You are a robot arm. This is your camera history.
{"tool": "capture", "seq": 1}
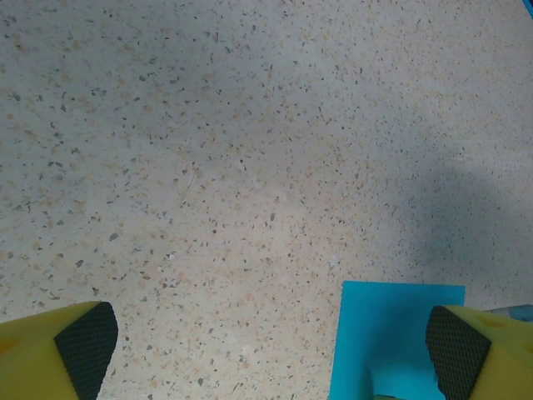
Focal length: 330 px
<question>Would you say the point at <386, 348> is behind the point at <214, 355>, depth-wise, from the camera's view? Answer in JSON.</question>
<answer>{"estimate": true}</answer>
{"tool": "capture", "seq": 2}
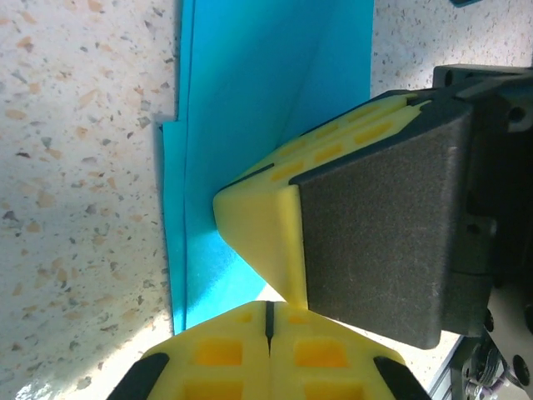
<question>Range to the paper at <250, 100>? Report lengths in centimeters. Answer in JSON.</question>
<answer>{"estimate_cm": 10.8}</answer>
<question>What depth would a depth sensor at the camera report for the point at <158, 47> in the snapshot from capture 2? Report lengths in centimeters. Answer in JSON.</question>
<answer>{"estimate_cm": 8.8}</answer>
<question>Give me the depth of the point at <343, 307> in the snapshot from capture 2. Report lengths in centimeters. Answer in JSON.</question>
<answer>{"estimate_cm": 8.1}</answer>
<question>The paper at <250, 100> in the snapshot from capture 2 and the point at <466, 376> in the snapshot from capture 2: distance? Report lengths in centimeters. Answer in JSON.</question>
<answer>{"estimate_cm": 31.2}</answer>
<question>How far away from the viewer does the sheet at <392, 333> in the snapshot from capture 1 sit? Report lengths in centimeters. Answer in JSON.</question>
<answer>{"estimate_cm": 27.9}</answer>
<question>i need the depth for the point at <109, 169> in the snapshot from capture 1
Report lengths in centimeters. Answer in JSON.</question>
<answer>{"estimate_cm": 15.9}</answer>
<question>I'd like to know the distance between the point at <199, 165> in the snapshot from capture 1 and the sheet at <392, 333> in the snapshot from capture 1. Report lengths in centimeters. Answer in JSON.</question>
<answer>{"estimate_cm": 22.1}</answer>
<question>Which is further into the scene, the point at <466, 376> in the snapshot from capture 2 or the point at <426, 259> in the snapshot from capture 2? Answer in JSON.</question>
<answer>{"estimate": "point at <466, 376> in the snapshot from capture 2"}</answer>
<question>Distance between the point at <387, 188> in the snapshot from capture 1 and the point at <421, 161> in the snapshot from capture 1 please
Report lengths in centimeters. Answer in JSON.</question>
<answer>{"estimate_cm": 5.6}</answer>
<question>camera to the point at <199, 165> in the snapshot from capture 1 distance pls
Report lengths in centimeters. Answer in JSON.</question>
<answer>{"estimate_cm": 18.4}</answer>
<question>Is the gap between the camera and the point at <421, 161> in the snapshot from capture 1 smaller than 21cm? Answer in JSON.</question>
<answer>{"estimate": false}</answer>
